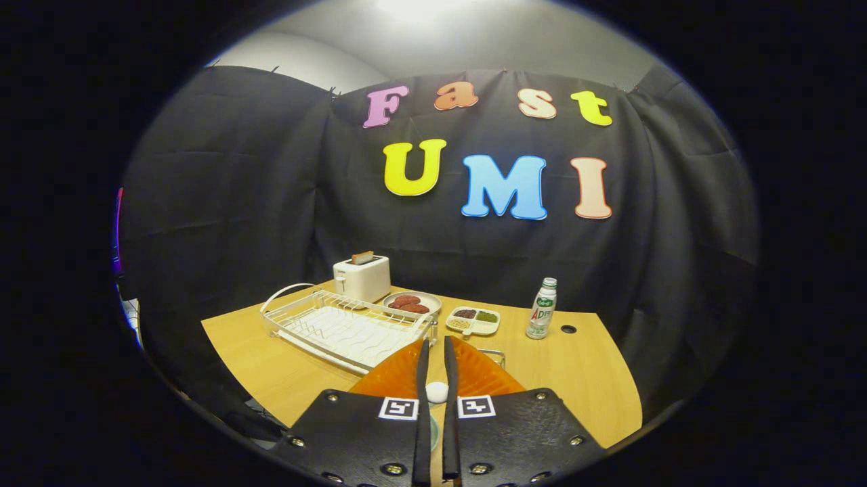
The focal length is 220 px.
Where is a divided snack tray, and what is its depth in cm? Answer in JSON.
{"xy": [475, 320], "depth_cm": 63.3}
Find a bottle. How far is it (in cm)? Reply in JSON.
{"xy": [542, 309], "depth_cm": 51.2}
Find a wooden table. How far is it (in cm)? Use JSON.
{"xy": [583, 378], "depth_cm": 32.5}
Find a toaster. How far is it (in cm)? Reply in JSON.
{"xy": [362, 277], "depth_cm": 68.1}
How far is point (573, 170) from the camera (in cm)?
71.6
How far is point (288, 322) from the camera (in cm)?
51.3
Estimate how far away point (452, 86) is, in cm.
78.8
